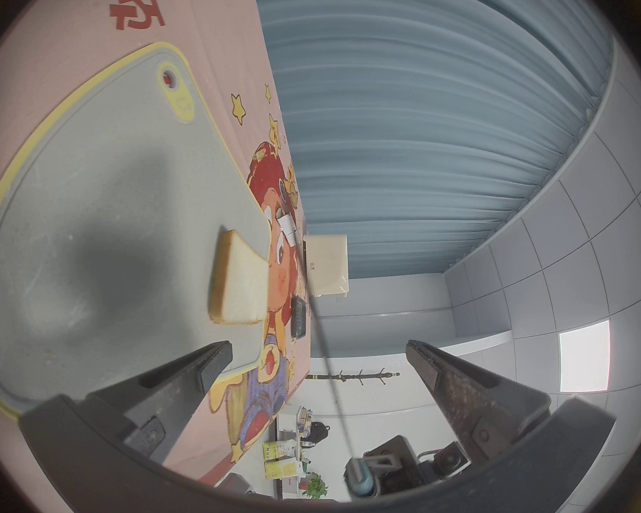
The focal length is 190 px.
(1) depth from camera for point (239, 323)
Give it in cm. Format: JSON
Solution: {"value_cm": 15.4}
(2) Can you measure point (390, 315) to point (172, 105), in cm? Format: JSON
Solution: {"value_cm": 316.3}
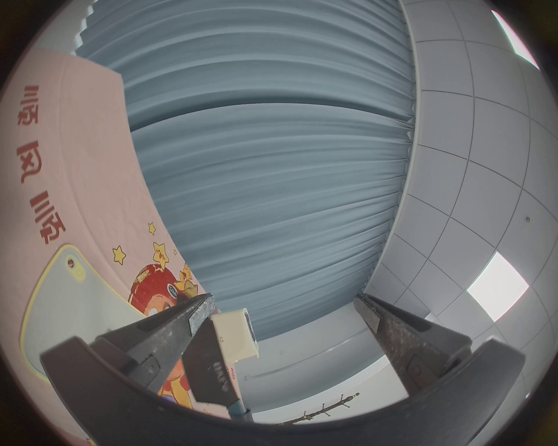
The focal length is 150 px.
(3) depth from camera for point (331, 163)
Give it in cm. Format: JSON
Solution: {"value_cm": 108.3}
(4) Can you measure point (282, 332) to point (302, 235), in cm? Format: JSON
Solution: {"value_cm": 218.1}
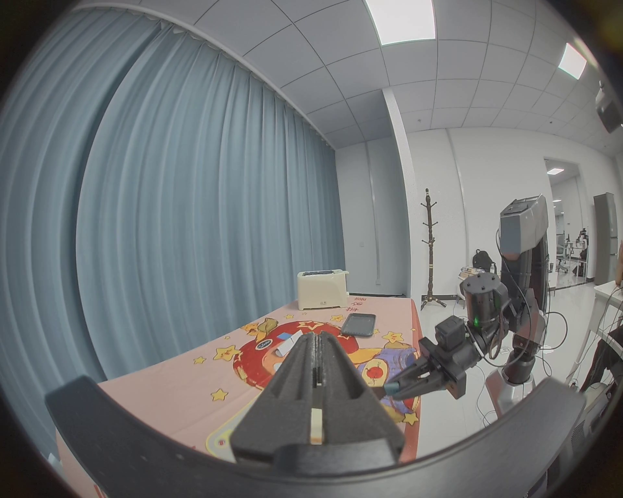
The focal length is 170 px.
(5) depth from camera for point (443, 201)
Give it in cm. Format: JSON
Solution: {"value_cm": 219.4}
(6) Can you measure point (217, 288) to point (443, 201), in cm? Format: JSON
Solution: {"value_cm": 312.5}
